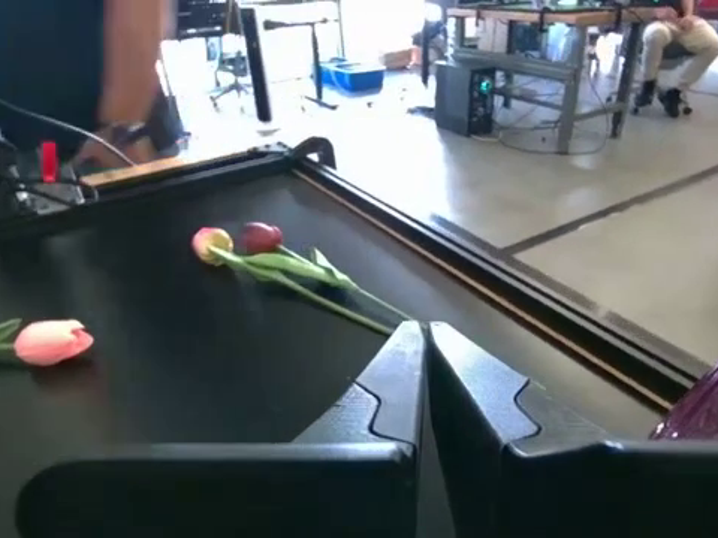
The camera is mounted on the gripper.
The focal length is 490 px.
Operator: The pink tulip at 53,342 stays where it is. Does the vase at 714,413 need to be moved left or right to reach it?
Robot: Left.
Operator: Is the pink tulip at 53,342 narrower than a width of 5cm? Return a boolean.
Robot: True
Operator: Camera-relative depth: does the vase at 714,413 move closer or farther to get to the pink tulip at 53,342?
Robot: Farther.
